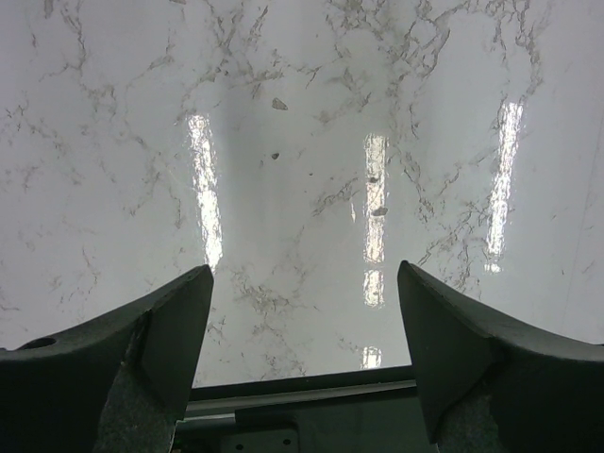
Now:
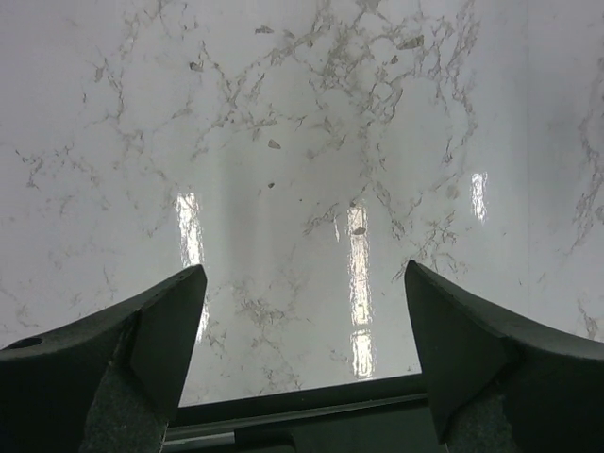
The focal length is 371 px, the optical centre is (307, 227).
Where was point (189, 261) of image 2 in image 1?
[180, 244]
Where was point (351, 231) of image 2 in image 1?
[370, 212]
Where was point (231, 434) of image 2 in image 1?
[232, 415]
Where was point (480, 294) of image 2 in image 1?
[514, 284]
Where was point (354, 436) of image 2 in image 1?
[359, 420]
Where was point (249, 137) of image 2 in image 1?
[248, 94]
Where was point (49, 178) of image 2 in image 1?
[5, 145]
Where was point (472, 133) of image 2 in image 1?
[534, 91]
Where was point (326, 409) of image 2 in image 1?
[331, 393]
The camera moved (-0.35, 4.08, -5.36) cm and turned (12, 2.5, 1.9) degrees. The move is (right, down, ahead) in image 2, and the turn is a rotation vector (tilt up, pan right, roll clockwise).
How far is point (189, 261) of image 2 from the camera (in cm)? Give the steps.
Match in image 1: (180, 244)
Lens distortion: small
Corrected for the turn = (180, 244) rotated by (-12, -2.5, -1.9) degrees = (159, 330)
Disparity in y = 330 - 261 = 69 px
Pixels from centre = 330 - 227 = 103 px
Depth = (focal length * move down - pixels from centre * move ahead) / disparity = (371 * 4.08 - 103 * (-5.36)) / 69 = (1513.68 - (-552.08)) / 69 = 2065.76 / 69 = 29.9 cm
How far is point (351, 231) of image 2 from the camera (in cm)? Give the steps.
Match in image 1: (370, 212)
Lens distortion: small
Corrected for the turn = (370, 212) rotated by (-12, -2.5, -1.9) degrees = (355, 288)
Disparity in y = 288 - 231 = 57 px
Pixels from centre = 288 - 227 = 61 px
Depth = (focal length * move down - pixels from centre * move ahead) / disparity = (371 * 4.08 - 61 * (-5.36)) / 57 = (1513.68 - (-326.96)) / 57 = 1840.64 / 57 = 32.3 cm
